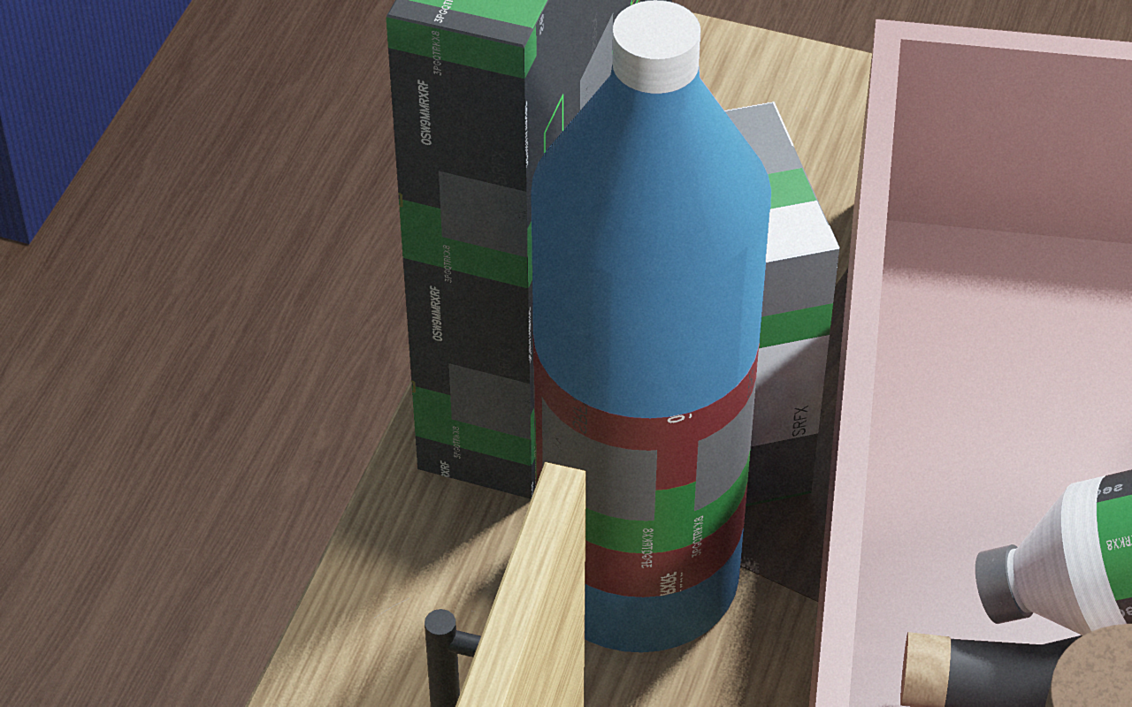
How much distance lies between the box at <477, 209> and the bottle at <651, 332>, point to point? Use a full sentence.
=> The distance separating the box at <477, 209> and the bottle at <651, 332> is roughly 11.4 cm.
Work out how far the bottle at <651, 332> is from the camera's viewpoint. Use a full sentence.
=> The camera is separated from the bottle at <651, 332> by 93.8 cm.
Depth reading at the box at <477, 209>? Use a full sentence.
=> Seen from the camera, the box at <477, 209> lies at a depth of 101.6 cm.
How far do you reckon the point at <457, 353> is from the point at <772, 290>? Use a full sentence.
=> Measured point to point, the point at <457, 353> and the point at <772, 290> are 14.0 cm apart.
